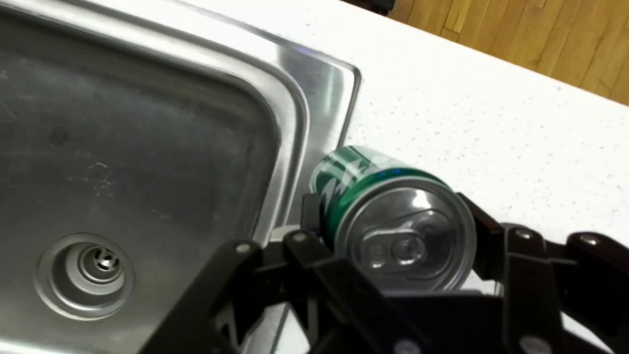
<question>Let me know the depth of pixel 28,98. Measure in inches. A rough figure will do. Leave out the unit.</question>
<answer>15</answer>
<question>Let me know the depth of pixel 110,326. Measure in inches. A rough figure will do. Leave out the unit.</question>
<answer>18</answer>
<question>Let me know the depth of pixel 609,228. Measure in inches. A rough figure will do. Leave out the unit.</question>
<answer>13</answer>
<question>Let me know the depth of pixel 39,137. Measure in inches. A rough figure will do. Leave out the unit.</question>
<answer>16</answer>
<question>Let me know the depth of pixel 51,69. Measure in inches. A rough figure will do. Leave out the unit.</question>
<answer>15</answer>
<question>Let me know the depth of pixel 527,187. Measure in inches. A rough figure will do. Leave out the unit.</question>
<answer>13</answer>
